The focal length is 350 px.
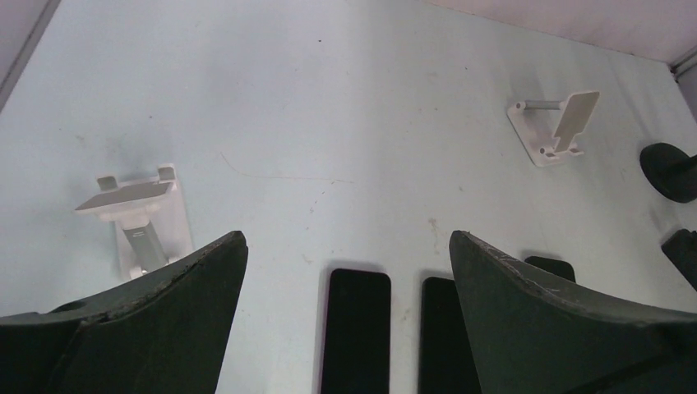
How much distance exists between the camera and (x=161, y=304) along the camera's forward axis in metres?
0.08

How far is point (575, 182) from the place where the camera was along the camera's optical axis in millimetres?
549

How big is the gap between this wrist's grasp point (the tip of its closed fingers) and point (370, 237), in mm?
279

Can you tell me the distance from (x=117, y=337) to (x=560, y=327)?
0.291 ft

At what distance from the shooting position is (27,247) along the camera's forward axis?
0.34 metres

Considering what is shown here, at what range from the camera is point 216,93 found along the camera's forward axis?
1.495 feet

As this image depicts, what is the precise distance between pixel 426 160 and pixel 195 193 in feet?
0.99

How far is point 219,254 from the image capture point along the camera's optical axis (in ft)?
0.40

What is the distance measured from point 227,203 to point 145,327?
335 mm

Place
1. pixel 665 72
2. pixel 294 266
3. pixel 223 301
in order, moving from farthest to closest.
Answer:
pixel 665 72 → pixel 294 266 → pixel 223 301

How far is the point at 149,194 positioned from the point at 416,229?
0.30m

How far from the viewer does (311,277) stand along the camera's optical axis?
38.8cm

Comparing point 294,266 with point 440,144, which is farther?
point 440,144

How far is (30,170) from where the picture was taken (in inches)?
14.32

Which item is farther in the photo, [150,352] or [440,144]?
[440,144]

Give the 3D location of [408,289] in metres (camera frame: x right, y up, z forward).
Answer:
(0.066, -0.106, 0.410)

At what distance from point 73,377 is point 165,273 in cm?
4.1

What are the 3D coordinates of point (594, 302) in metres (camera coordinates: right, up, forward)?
(0.053, -0.023, 0.076)

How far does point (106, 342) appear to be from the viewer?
0.07 meters

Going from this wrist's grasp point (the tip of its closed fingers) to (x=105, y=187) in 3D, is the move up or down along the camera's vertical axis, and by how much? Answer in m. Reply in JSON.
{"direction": "up", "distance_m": 0.027}

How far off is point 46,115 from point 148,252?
0.23 meters

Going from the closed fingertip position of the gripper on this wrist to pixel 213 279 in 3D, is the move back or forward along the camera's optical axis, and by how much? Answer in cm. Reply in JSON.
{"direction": "back", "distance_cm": 3.5}

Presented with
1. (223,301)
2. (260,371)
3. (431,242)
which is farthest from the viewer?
(431,242)

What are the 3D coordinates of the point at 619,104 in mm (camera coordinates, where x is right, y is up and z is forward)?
(509, 177, 664)

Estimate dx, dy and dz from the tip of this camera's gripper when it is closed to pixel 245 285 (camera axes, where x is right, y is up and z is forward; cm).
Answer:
(-10.8, -7.4, 21.9)

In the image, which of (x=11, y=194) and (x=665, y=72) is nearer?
(x=11, y=194)

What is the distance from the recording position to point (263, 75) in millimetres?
486
